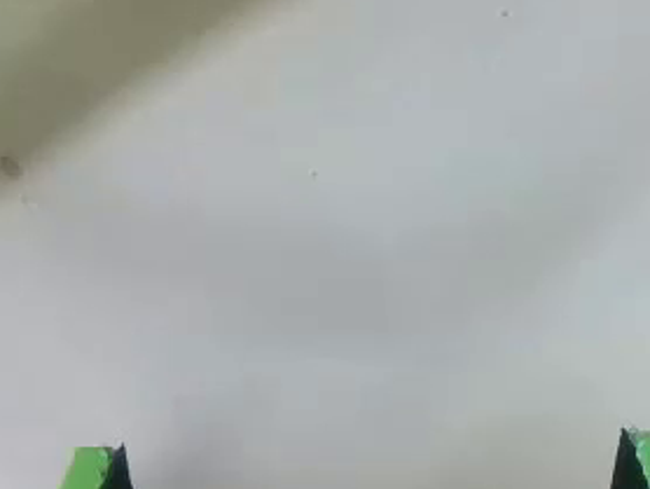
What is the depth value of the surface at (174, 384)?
About 247mm.

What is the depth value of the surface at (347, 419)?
About 239mm.

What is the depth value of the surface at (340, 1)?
About 246mm.

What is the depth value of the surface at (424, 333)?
About 237mm.

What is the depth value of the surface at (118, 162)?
About 254mm.

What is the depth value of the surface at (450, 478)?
About 233mm.

